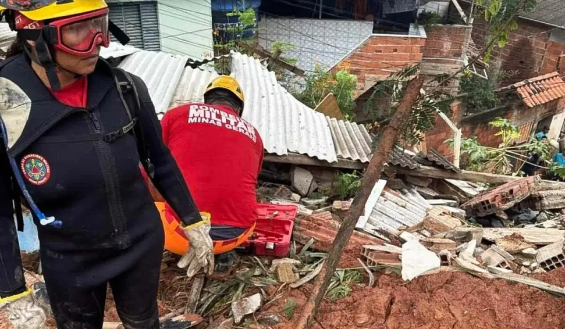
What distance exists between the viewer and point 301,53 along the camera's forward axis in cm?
1344

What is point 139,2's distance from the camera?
31.3 ft

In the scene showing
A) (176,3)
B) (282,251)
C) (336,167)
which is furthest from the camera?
(176,3)

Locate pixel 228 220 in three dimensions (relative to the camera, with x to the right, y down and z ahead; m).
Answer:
(-0.41, 0.42, 3.43)

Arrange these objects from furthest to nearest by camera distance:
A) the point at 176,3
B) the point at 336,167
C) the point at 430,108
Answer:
the point at 176,3, the point at 336,167, the point at 430,108

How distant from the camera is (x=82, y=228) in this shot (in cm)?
194

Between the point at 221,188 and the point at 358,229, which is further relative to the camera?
the point at 358,229

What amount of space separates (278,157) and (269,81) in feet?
9.34

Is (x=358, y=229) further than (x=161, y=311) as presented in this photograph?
Yes

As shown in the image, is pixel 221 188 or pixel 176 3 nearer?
pixel 221 188

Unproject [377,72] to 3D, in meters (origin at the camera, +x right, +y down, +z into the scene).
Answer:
(2.66, -2.58, 12.73)

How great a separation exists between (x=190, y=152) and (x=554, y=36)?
13624 mm

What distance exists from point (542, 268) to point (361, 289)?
1.49m

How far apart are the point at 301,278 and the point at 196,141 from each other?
4.37 feet

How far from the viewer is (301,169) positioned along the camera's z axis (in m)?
5.76

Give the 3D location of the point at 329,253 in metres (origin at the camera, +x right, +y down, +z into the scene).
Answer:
(0.31, 0.59, 3.03)

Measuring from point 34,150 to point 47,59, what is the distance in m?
0.36

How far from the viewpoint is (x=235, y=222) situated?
3453 millimetres

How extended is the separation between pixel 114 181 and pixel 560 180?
32.1ft

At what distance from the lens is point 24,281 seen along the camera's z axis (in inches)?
79.7

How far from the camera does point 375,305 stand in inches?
122

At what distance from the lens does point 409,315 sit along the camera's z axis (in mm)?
2980

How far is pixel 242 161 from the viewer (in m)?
3.51
